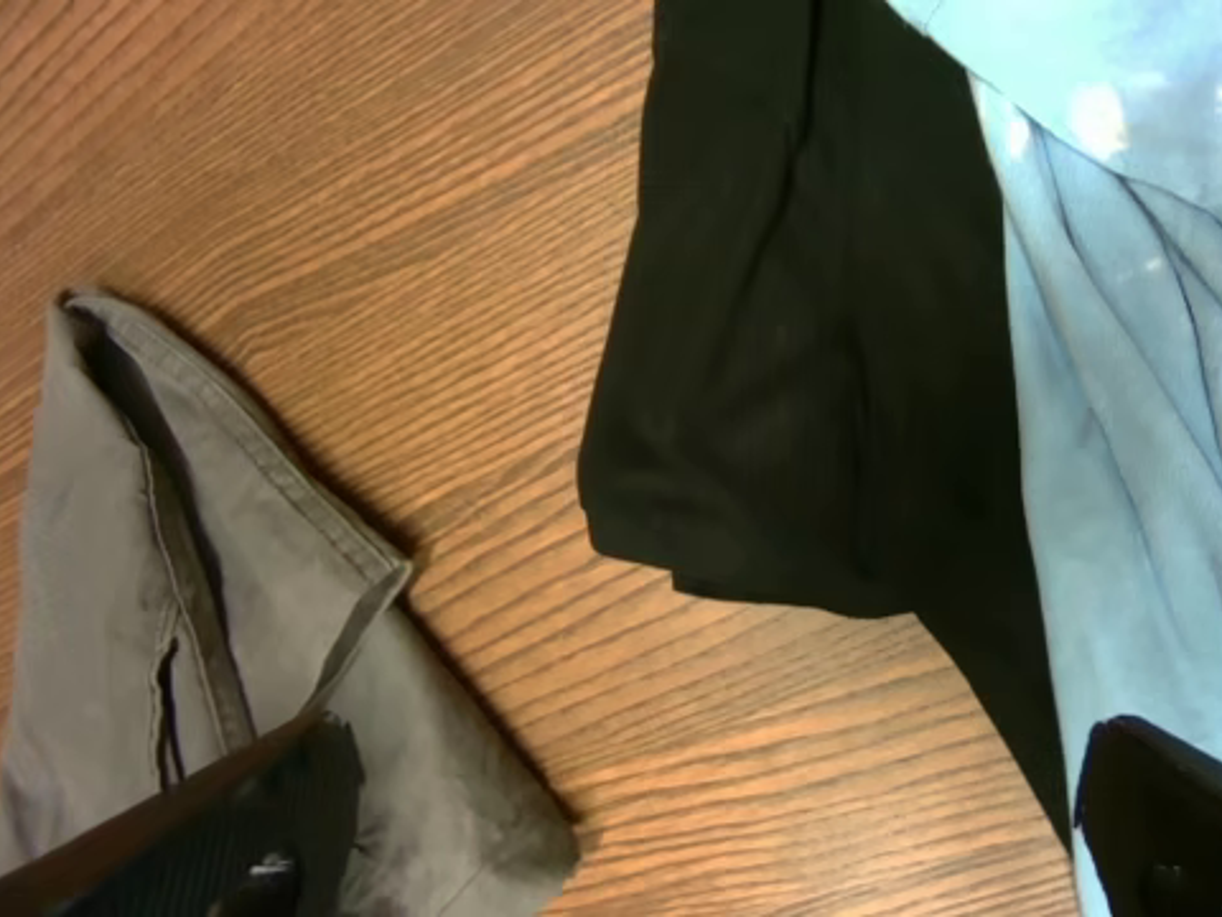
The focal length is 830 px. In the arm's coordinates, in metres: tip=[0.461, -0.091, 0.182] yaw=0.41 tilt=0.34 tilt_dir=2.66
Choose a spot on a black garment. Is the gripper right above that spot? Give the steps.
Black garment: pixel (803, 454)
Spot straight below the gripper: (838, 480)
Offset right in the image ≈ -0.011 m
Offset up in the image ≈ 0.007 m
Image right, in the arm's axes = (cos(yaw), sin(yaw)) = (cos(0.41), sin(0.41)) = (0.917, 0.399)
Image up, in the arm's axes = (-sin(yaw), cos(yaw)) = (-0.399, 0.917)
Move = offset right × image right + offset up × image up = -0.011 × (0.917, 0.399) + 0.007 × (-0.399, 0.917) = (-0.013, 0.002) m
Goal = tip + move = (0.461, -0.091) + (-0.013, 0.002) = (0.448, -0.089) m
Distance to move = √((-0.013)² + 0.002²) = 0.013 m
Lined up (within 0.02 m)? 0.013 < 0.02, so yes
